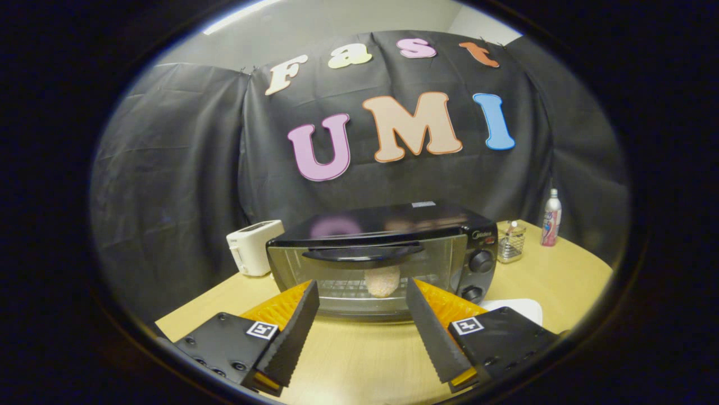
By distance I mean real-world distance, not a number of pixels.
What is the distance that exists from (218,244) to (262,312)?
2.854 ft

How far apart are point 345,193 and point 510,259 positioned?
2.094 feet

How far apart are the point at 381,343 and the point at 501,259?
374 millimetres

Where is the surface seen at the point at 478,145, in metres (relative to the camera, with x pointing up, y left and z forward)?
(0.288, -0.448, 0.574)

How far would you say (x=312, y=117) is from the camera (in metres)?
0.687

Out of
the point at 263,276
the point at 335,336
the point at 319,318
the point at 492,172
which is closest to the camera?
the point at 335,336

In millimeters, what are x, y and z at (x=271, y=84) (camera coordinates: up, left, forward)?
(819, 525, 697)

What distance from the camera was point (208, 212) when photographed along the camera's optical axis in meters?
0.629

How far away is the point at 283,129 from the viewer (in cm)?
72.9

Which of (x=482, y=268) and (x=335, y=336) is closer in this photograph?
(x=482, y=268)

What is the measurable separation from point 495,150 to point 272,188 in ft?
3.291

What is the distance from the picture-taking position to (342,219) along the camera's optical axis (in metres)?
0.347

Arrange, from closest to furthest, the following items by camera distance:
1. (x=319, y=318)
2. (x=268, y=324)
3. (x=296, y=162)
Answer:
(x=268, y=324) → (x=319, y=318) → (x=296, y=162)

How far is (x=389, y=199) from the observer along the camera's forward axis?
0.701m

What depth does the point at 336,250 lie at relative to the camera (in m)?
0.231

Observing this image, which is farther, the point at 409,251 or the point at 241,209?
the point at 241,209

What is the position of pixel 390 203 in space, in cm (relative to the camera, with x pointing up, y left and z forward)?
(2.9, -10.1, 70.4)

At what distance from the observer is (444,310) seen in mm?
89

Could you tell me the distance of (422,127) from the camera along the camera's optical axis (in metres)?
0.602

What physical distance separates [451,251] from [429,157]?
0.519 meters

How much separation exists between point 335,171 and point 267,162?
0.361 meters

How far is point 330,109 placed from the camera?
662 millimetres

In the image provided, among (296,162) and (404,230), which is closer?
(404,230)
